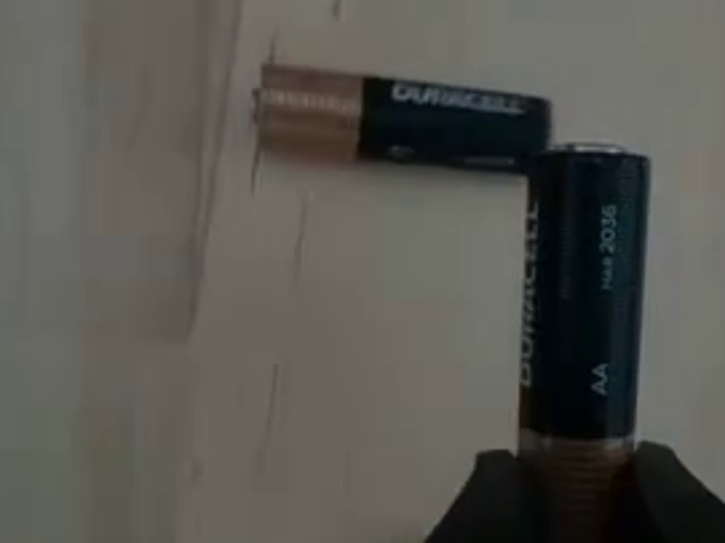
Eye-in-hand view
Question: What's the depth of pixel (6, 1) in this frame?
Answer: 14.8 centimeters

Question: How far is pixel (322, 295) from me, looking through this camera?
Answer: 15.1 centimeters

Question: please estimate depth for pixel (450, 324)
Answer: 15.3 centimeters

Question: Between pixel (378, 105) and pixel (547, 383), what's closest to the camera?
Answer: Pixel (547, 383)

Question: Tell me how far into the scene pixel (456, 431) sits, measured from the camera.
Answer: 15.2 centimeters

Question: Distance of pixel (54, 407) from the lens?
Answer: 14.6 centimeters

